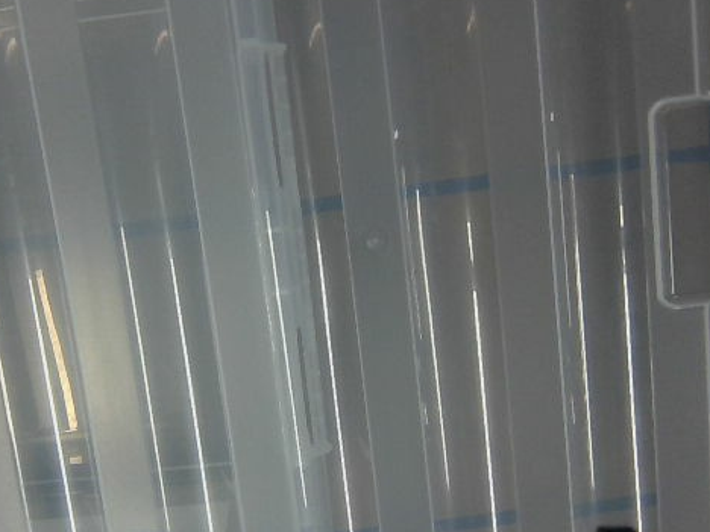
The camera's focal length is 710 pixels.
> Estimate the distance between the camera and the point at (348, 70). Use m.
Maybe 0.465 metres.
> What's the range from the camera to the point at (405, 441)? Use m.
That's 0.493 metres.
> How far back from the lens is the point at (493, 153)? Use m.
Roughly 0.476 metres.
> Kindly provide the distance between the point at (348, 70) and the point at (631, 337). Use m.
It comes to 0.264 metres.
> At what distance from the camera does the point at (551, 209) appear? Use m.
0.481 metres from the camera.
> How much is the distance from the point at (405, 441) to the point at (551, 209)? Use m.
roughly 0.188 metres
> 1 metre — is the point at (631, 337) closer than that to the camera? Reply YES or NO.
YES.
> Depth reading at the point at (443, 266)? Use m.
The depth is 0.482 metres.
